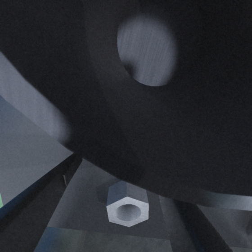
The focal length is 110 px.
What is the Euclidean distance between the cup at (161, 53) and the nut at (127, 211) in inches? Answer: The cup at (161, 53) and the nut at (127, 211) are 5.7 inches apart.
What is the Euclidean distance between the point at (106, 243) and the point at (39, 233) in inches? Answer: The point at (106, 243) and the point at (39, 233) are 15.5 inches apart.
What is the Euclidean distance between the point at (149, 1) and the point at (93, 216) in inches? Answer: The point at (149, 1) and the point at (93, 216) are 8.0 inches apart.
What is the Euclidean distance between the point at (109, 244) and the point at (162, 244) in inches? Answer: The point at (109, 244) and the point at (162, 244) are 6.5 inches apart.
